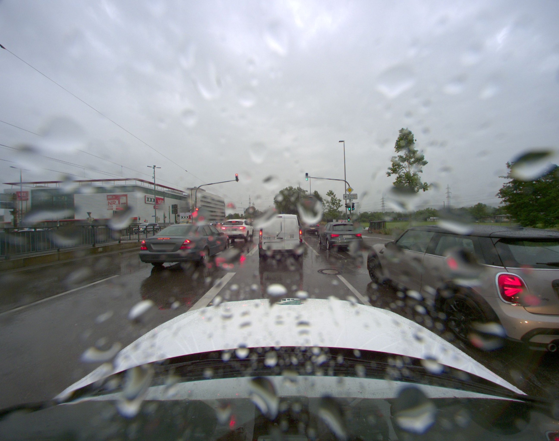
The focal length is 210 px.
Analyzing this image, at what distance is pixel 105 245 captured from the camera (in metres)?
9.95

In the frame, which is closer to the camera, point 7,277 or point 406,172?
point 7,277

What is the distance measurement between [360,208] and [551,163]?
2587cm

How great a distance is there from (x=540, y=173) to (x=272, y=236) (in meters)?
43.8

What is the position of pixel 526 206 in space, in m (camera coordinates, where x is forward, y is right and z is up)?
(31.48, 36.54, 1.93)

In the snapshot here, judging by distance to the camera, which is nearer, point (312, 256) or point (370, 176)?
point (312, 256)

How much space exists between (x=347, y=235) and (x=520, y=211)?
120 ft

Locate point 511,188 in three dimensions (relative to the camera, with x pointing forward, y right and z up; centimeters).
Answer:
(3074, 3349, 448)

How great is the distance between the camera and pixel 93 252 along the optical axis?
30.0 feet

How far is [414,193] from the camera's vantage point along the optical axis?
1701cm

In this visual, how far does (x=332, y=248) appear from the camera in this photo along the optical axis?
9.76 meters

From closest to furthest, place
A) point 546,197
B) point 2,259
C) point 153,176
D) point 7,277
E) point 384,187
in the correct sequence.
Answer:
point 7,277 < point 2,259 < point 384,187 < point 546,197 < point 153,176

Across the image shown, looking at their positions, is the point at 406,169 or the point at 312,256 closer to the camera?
the point at 312,256

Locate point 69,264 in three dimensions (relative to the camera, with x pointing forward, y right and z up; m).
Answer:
(7.58, -7.76, -1.63)

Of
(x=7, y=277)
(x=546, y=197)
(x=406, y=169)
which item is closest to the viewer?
(x=7, y=277)

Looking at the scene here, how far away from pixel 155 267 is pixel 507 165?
44815mm

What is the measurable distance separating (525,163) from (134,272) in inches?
1783

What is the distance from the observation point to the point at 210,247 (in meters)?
7.65

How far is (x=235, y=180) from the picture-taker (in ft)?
75.5

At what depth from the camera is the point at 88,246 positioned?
966 centimetres

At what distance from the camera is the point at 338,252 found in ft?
31.8

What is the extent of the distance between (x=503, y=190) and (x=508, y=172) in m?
2.88

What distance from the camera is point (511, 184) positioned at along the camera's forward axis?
30640 mm
